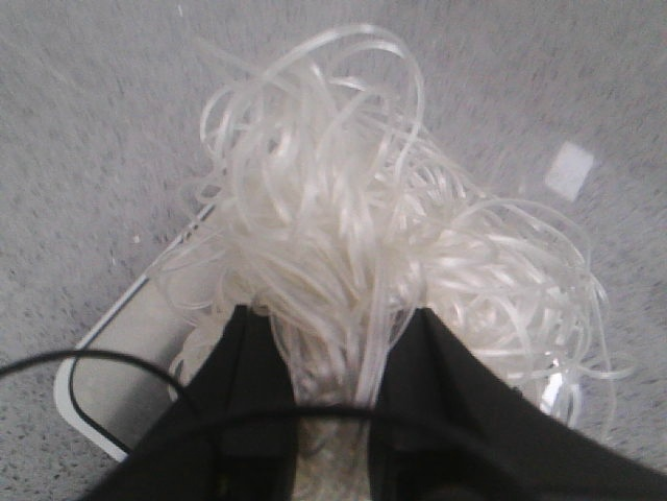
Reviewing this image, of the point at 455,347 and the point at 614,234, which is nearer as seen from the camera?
the point at 455,347

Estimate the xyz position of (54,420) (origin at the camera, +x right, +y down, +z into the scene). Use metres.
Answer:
(-0.125, 0.086, 0.231)

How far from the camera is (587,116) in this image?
0.352 metres

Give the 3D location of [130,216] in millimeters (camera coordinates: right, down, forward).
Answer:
(-111, -6, 279)

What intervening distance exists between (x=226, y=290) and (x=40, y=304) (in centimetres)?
15.7

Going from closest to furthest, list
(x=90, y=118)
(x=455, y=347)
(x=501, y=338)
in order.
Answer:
(x=455, y=347), (x=501, y=338), (x=90, y=118)

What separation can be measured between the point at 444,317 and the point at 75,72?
0.933ft

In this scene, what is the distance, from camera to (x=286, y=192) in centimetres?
13.4

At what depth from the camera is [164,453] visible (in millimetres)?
70

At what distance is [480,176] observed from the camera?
319mm

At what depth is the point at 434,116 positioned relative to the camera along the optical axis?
1.099ft

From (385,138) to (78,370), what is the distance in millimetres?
154

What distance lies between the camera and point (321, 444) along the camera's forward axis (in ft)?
0.324

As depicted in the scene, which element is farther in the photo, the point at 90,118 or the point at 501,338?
the point at 90,118

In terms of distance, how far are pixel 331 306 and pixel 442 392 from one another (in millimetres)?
32

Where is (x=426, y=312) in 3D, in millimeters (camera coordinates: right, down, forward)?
(19, 18, 108)

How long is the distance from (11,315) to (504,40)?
0.354 meters

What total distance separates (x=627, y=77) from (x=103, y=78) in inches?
14.13

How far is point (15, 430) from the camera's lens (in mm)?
227

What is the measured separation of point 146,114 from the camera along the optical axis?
1.009ft

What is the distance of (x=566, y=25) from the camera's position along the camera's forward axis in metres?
0.389

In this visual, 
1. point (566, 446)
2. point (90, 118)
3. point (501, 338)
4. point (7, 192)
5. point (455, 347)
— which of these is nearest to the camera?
point (566, 446)

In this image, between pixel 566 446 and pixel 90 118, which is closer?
pixel 566 446
